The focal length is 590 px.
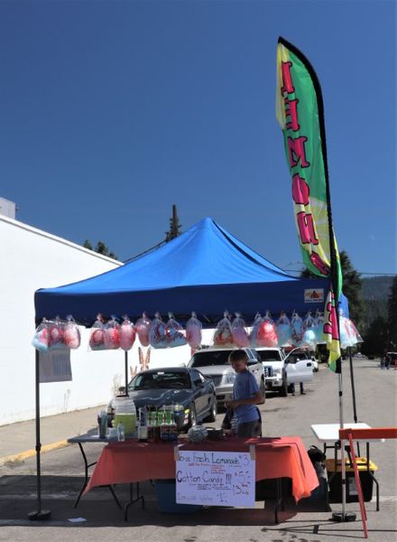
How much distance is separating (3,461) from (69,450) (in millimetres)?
1649

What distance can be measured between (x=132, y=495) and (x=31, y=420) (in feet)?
29.0

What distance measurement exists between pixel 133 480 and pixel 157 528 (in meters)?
0.55

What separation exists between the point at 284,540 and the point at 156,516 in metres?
1.57

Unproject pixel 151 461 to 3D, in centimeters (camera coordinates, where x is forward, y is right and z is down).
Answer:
(628, -50, 201)

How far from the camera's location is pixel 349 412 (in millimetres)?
15867

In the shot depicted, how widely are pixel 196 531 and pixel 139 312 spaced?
2.46 m

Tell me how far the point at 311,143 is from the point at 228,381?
36.0 ft

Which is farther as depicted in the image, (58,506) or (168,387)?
(168,387)

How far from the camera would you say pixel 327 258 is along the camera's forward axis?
6340 millimetres

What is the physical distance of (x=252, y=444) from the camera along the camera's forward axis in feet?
20.0

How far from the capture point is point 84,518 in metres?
6.39

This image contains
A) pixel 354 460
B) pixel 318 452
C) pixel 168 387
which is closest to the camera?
pixel 354 460

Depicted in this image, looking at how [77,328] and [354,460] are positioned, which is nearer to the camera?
[354,460]

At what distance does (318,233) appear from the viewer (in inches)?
249

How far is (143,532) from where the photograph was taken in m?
5.88

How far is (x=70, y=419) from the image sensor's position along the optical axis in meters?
15.4

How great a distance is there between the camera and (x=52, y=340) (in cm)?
710

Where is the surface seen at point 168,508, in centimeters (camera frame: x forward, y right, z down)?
(650, -33, 260)

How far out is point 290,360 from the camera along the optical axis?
76.7 ft

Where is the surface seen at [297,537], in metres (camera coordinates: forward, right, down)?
(5.58, 0.93, 2.52)

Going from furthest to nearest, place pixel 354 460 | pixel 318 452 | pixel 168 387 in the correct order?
pixel 168 387 > pixel 318 452 > pixel 354 460

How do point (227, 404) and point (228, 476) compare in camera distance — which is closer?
point (228, 476)
